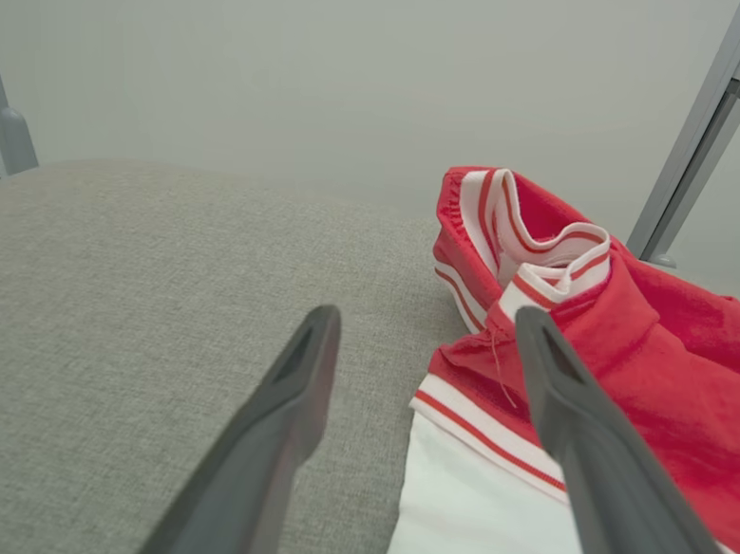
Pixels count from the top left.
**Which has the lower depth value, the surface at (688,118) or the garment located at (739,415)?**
The garment located at (739,415).

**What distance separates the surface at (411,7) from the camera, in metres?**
Approx. 0.556 m.

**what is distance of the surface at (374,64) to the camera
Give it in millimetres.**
Approx. 604 mm.

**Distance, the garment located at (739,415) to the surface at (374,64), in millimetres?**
Approx. 566 mm.

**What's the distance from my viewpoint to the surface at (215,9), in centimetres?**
Approx. 62.8 cm.

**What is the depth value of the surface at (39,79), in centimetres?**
Approx. 75.9 cm.

